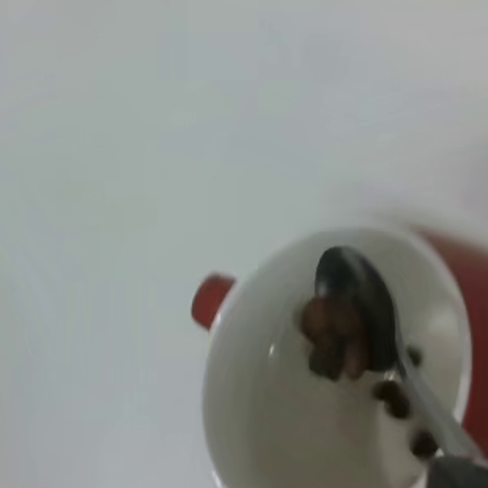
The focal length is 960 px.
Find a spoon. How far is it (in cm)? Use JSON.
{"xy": [343, 273], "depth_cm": 23.2}
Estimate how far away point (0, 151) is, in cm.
52.6
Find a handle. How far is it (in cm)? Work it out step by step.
Location: (211, 284)
Edge pixels: (196, 322), (222, 274)
Apparent span = √((222 − 196)² + (322 − 274)²) = 55 px
Actual span ≈ 2.2 cm
Distance = focal length × actual span / apparent span = 960 × 2.2 / 55 = 38.4 cm
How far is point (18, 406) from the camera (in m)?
0.454
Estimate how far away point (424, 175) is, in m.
0.322
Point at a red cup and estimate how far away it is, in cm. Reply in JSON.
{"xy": [358, 469], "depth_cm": 24.0}
